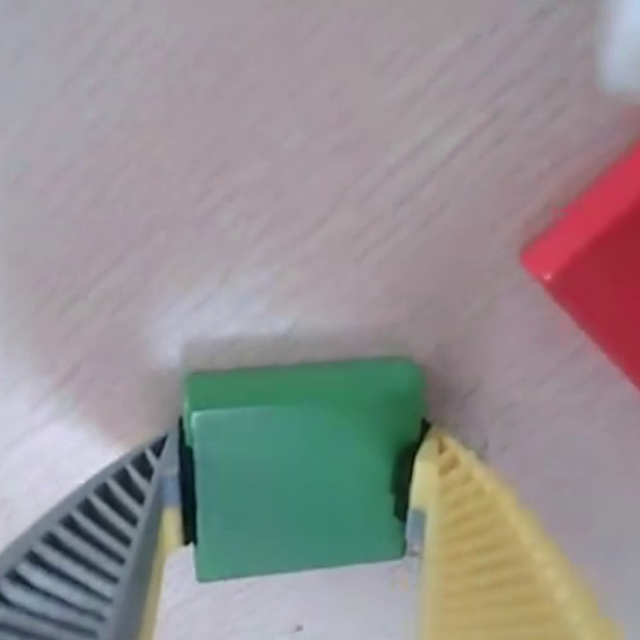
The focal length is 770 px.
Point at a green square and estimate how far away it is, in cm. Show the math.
Pixel: (299, 475)
Edge pixels: (296, 365), (313, 569)
Span in the image = sqrt((313 - 296)^2 + (569 - 365)^2) = 205 px
True span: about 3.7 cm
Distance = focal length * true span / span in the image = 770 * 3.7 / 205 = 13.9 cm
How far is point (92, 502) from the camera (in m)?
0.104
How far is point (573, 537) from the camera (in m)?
0.161
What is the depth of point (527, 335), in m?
0.138
